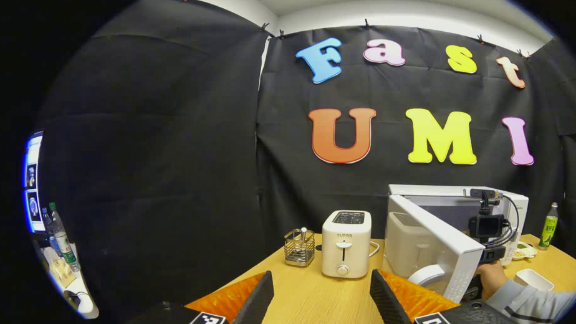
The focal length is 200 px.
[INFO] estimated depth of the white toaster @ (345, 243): 41 centimeters.
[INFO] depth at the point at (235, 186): 89 centimeters.
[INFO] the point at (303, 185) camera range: 92 centimeters.
